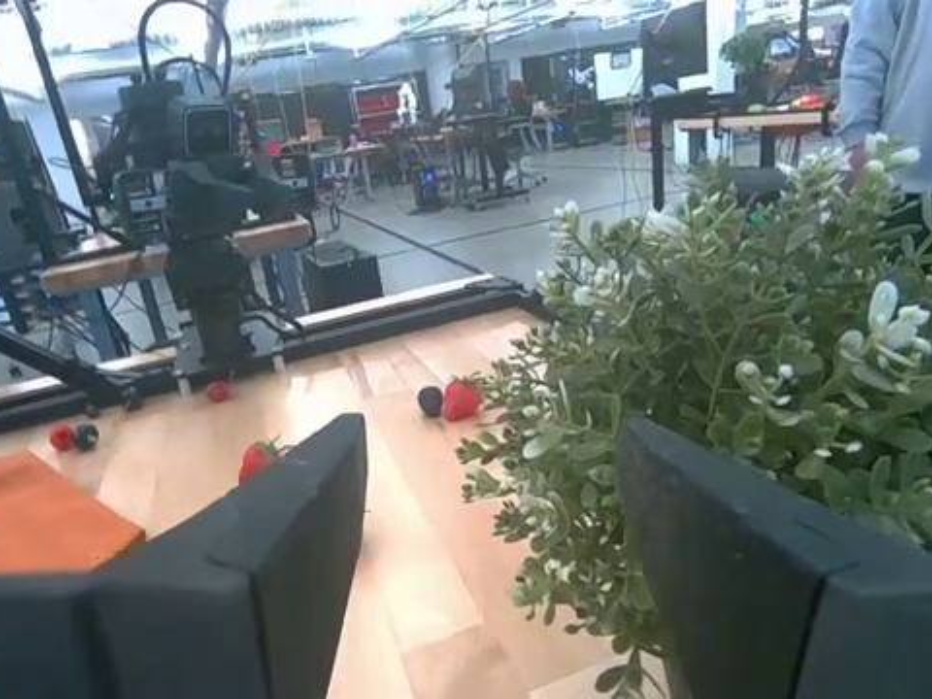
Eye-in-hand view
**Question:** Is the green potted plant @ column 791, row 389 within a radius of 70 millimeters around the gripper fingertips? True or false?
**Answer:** False

